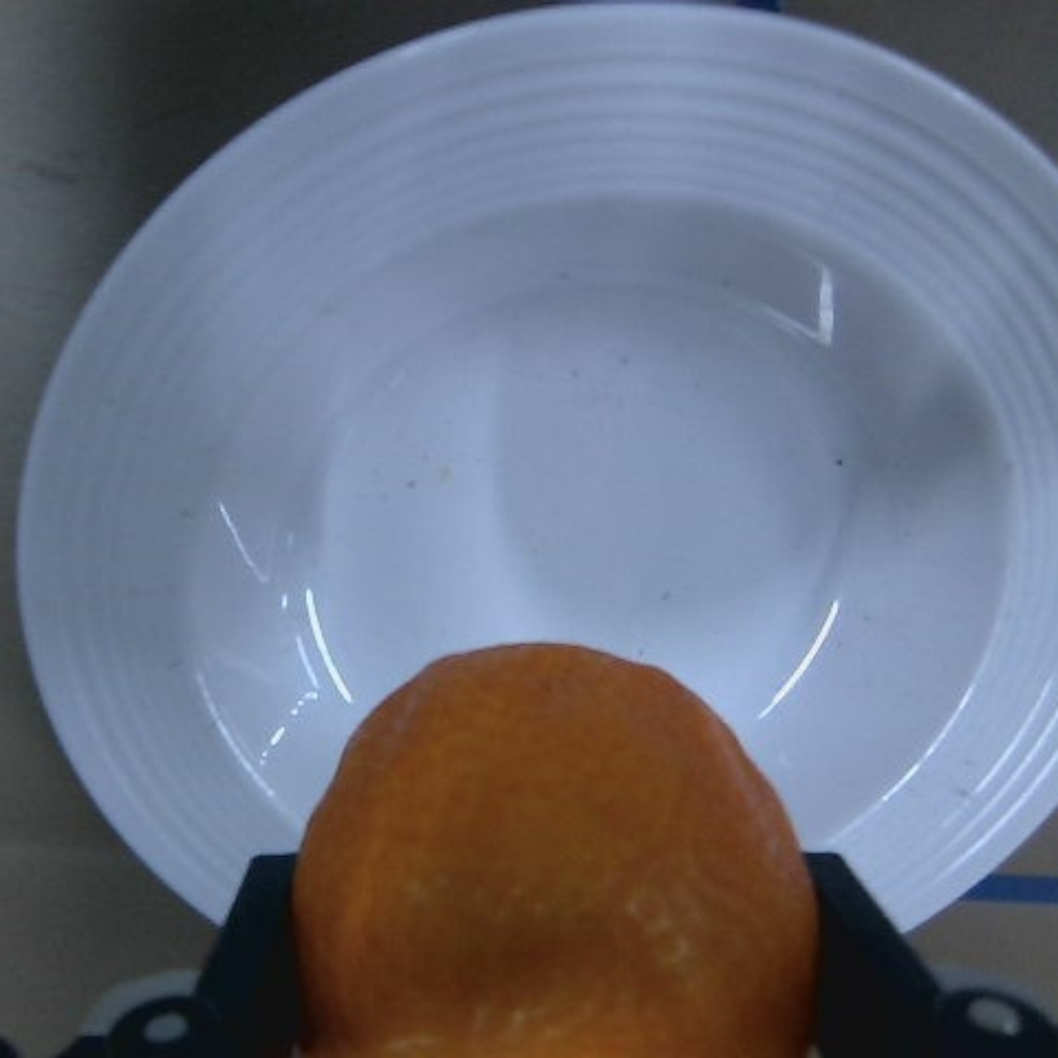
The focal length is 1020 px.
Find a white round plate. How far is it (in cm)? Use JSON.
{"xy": [671, 336], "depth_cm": 20.5}
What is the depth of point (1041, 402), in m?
0.189
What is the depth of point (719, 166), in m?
0.170
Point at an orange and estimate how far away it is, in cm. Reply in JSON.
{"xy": [549, 860], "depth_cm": 12.6}
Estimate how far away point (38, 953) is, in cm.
28.8
